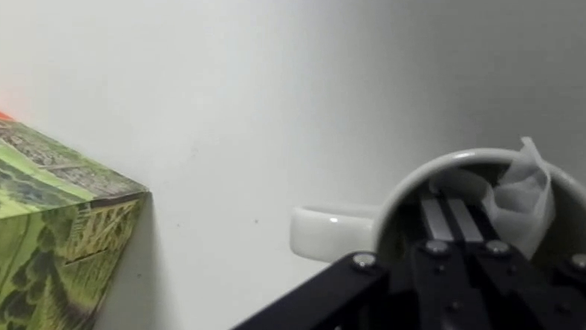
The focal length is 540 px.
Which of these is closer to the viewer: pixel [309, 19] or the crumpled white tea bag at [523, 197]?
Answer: the crumpled white tea bag at [523, 197]
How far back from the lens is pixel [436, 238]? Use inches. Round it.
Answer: approx. 5 in
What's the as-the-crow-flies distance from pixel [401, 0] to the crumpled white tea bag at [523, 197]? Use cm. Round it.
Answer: approx. 13 cm
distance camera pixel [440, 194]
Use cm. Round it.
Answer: approx. 16 cm
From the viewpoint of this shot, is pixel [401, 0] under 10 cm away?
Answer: nope
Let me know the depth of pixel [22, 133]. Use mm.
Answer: approx. 300 mm
